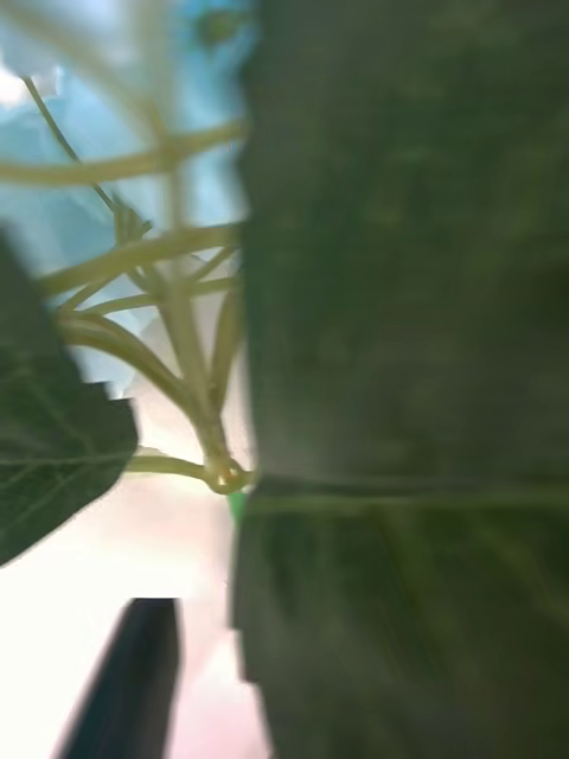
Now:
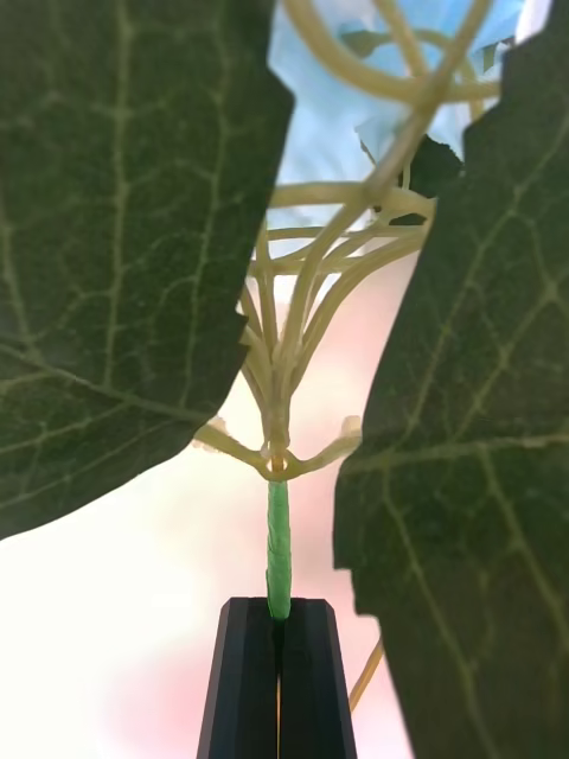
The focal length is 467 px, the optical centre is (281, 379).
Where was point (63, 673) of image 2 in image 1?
out of view
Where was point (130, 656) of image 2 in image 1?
out of view
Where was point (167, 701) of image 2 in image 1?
out of view
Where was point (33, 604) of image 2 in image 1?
out of view
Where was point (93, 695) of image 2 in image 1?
out of view
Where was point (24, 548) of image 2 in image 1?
out of view
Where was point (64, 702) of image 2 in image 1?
out of view
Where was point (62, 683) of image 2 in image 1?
out of view
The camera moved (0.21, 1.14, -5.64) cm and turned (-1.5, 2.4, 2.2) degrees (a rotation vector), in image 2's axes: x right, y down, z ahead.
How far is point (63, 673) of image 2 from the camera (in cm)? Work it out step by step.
Same point in image 1: out of view, so can't triangulate
Depth: about 19.9 cm
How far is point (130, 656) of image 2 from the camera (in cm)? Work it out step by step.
Same point in image 1: out of view, so can't triangulate
Depth: about 20.0 cm
